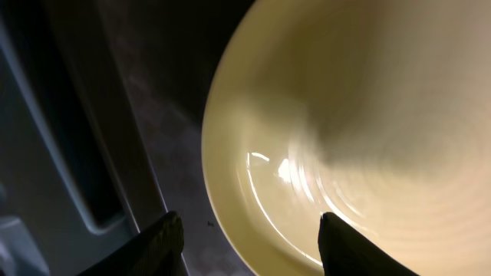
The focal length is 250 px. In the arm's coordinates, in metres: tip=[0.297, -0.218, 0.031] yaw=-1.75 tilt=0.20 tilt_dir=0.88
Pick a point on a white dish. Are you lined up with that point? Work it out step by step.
White dish: pixel (347, 126)
Going straight down, the gripper lands at: (254, 191)
Error right in the image ≈ 0.039 m
Error up in the image ≈ 0.033 m
Image right, in the arm's axes = (cos(yaw), sin(yaw)) = (cos(-1.75), sin(-1.75)) = (-0.178, -0.984)
Image up, in the arm's axes = (-sin(yaw), cos(yaw)) = (0.984, -0.178)
Move = error right × image right + error up × image up = 0.039 × (-0.178, -0.984) + 0.033 × (0.984, -0.178) = (0.026, -0.044) m
Goal = tip + move = (0.297, -0.218) + (0.026, -0.044) = (0.323, -0.262) m
Distance to move = √(0.026² + (-0.044)²) = 0.051 m
Lined up (within 0.02 m)? 0.051 ≥ 0.02, so no
